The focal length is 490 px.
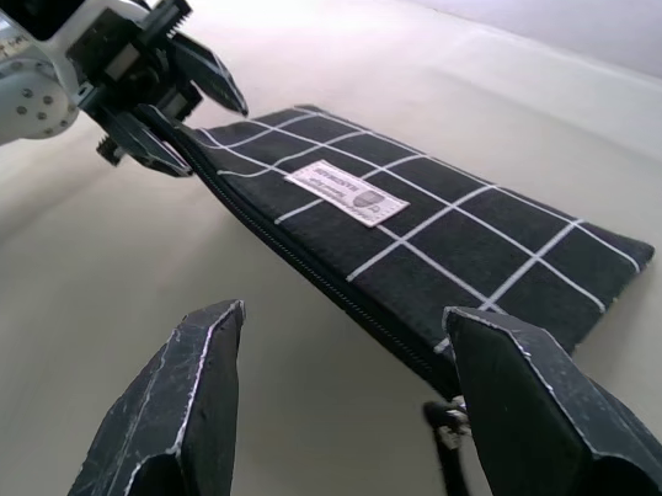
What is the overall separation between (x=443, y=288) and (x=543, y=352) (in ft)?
0.320

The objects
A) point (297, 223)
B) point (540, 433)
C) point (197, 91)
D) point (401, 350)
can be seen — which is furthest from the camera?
point (197, 91)

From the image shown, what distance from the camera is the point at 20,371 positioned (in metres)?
0.247

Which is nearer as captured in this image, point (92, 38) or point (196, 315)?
point (196, 315)

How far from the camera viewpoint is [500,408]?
0.076 meters

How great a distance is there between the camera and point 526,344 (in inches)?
2.92

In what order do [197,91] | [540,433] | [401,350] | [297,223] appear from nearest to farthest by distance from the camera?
[540,433] → [401,350] → [297,223] → [197,91]

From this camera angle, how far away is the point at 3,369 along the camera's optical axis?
25.1 cm

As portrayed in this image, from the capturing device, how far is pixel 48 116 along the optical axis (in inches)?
11.41

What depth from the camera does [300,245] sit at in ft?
0.599

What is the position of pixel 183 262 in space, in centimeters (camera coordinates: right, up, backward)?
(-8.2, -0.8, -26.5)

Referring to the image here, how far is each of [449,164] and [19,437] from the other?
0.259m

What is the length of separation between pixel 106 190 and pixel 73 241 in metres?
0.041

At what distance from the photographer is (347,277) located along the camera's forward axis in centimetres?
16.9

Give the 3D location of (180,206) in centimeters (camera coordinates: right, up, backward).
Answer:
(-9.2, 2.6, -29.4)

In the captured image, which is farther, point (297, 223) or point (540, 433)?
point (297, 223)

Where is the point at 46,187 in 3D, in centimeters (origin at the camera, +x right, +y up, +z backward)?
(-20.2, 4.3, -33.5)

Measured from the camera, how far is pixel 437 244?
189 mm

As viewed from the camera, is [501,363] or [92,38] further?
[92,38]

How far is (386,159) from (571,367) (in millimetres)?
194

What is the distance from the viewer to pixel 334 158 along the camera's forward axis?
0.249m

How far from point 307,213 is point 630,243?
139 mm

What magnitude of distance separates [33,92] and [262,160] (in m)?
0.149
